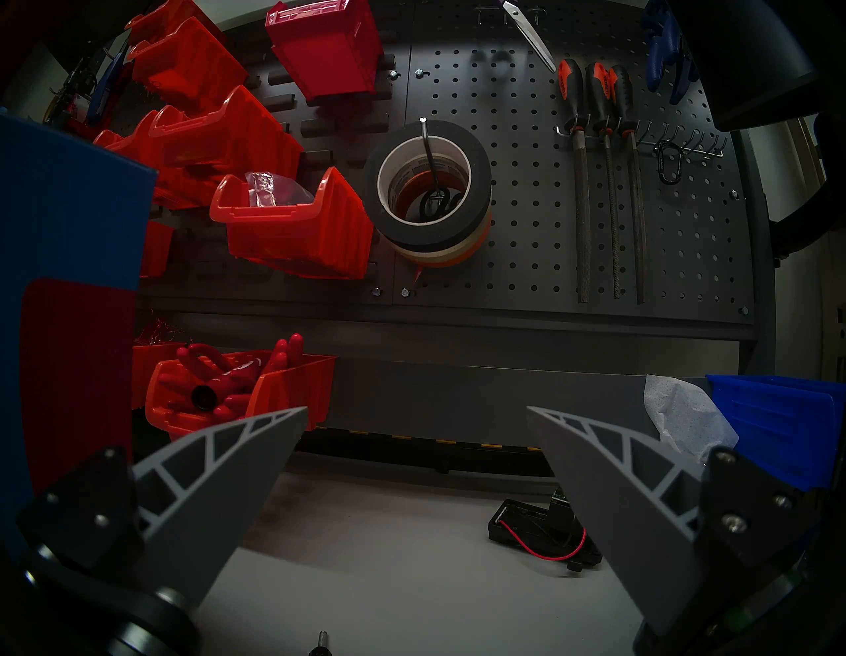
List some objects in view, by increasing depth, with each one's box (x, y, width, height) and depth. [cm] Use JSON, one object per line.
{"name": "black tape roll", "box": [361, 120, 130, 133], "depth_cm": 25.5}
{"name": "red plastic bin", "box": [210, 167, 163, 112], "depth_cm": 26.8}
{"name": "black device with red wire", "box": [488, 491, 114, 81], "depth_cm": 26.9}
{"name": "clear plastic bag", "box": [245, 172, 69, 35], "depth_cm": 28.2}
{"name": "white paper towel", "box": [643, 375, 96, 90], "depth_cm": 28.6}
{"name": "red plastic bin", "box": [149, 85, 154, 97], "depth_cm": 28.9}
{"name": "red plastic bin", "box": [145, 350, 191, 90], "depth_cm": 29.6}
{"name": "red plastic bin", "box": [265, 0, 118, 101], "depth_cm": 31.7}
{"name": "red plastic bin", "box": [126, 17, 121, 99], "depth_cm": 32.8}
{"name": "red plastic bin", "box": [131, 342, 53, 67], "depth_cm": 33.2}
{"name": "red plastic bin", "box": [94, 110, 126, 100], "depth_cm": 35.8}

